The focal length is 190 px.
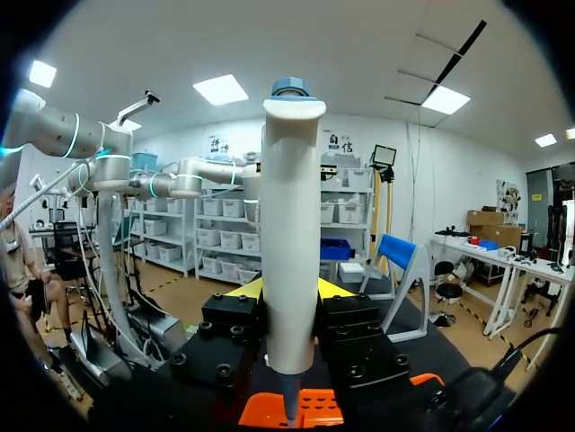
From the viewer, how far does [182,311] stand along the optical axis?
1.526 metres

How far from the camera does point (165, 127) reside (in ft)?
9.639

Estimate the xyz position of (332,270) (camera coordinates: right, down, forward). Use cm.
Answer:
(23.9, 34.7, 104.0)

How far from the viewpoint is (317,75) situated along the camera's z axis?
1770mm

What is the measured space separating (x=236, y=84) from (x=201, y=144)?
152.5cm

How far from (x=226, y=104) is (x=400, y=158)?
9.201 ft

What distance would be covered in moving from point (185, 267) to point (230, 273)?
0.811 metres

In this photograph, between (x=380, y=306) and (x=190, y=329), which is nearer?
(x=380, y=306)

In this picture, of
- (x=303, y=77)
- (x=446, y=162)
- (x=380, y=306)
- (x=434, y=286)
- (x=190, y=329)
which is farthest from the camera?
(x=446, y=162)

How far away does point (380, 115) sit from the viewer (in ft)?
8.232

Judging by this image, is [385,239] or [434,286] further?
[434,286]

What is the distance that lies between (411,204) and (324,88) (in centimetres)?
209.2

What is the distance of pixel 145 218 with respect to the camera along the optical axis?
2941 millimetres

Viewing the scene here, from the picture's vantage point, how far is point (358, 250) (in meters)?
2.568

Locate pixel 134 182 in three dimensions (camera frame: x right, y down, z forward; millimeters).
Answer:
(-818, -145, 728)

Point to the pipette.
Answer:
(292, 226)

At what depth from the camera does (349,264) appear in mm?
946

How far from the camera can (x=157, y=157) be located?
9.949ft
